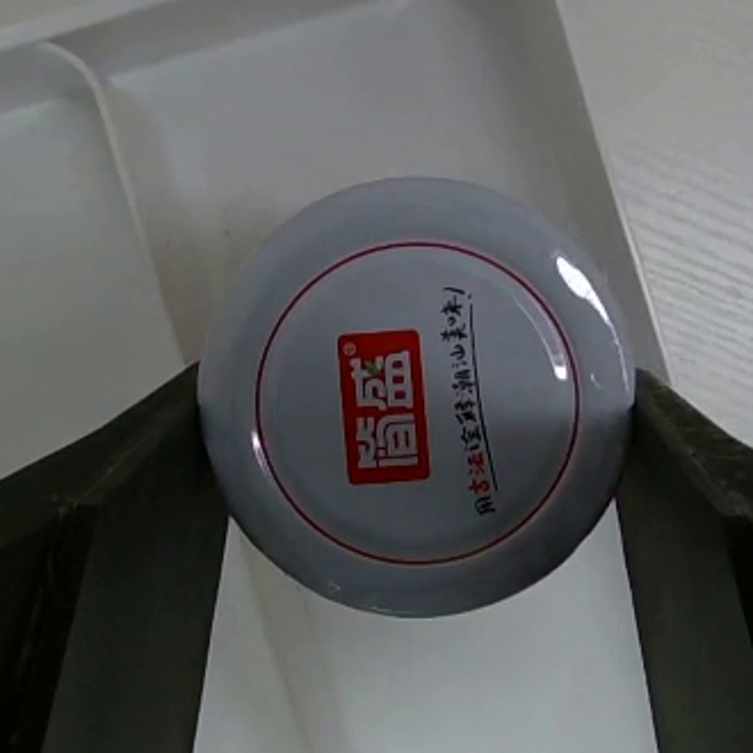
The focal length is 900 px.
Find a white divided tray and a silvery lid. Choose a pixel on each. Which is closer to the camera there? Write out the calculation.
White divided tray: at (519, 46), depth ≈ 22.2 cm
Silvery lid: at (414, 393), depth ≈ 12.2 cm
Depths: 12.2 < 22.2
Closer to the camera: silvery lid
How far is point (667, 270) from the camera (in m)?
0.228
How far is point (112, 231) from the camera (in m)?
0.218
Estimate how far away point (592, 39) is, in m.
0.228
